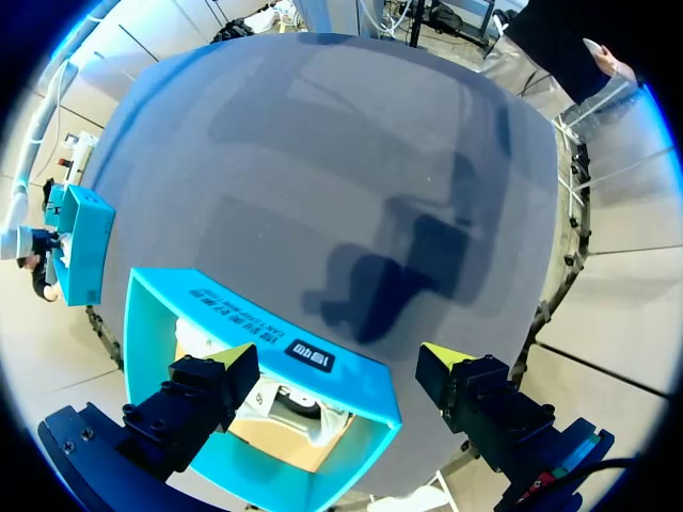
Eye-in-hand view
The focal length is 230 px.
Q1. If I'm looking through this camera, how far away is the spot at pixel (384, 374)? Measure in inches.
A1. Roughly 10.8 in.

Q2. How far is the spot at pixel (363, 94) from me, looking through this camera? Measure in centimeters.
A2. Roughly 33.2 cm.

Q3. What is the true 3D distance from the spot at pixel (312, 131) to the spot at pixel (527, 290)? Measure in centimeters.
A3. Roughly 46.4 cm.

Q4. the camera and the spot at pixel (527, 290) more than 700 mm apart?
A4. No.

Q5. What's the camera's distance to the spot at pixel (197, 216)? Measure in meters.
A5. Roughly 0.351 m.

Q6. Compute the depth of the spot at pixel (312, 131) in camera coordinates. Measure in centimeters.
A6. Roughly 33.7 cm.

